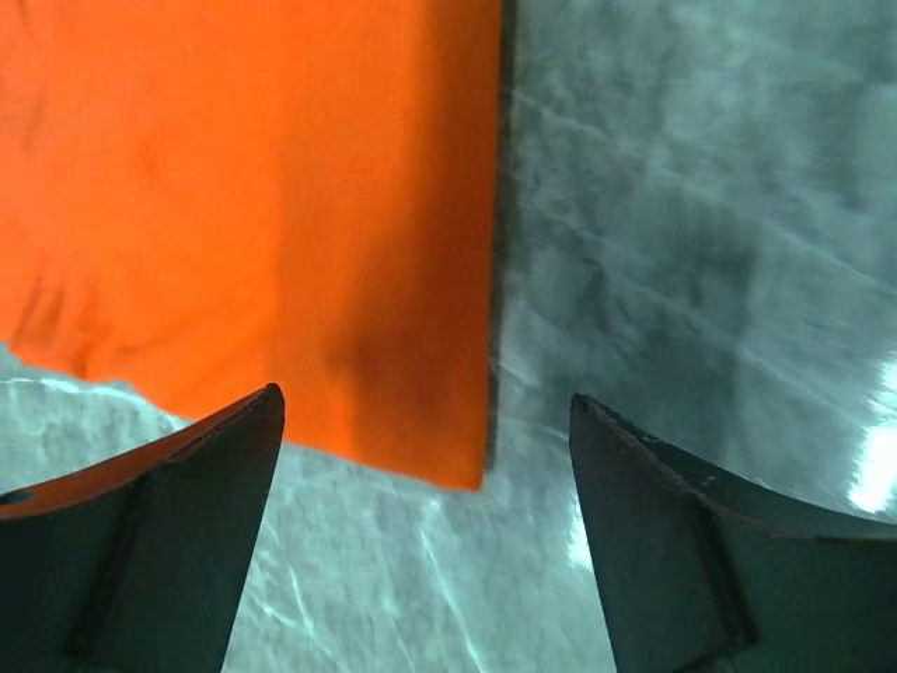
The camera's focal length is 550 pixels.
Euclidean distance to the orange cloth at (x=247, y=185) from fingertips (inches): 4
